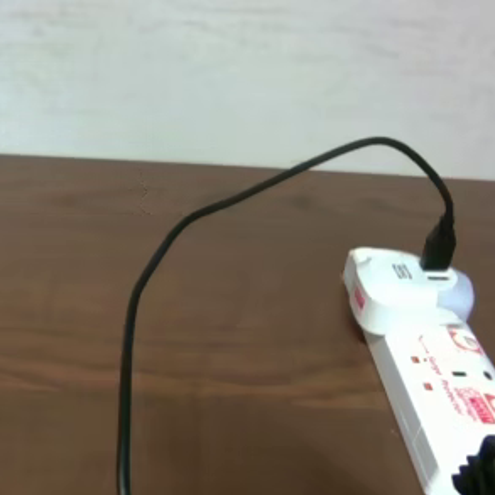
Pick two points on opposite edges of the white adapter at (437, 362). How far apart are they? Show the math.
True size ≈ 6.1 cm
Edge pixels: (386, 386), (478, 344)
Apparent size = √((478 − 386)² + (386 − 344)²) = 101 px
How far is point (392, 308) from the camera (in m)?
0.326
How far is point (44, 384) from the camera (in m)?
0.326
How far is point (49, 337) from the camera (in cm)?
36.0
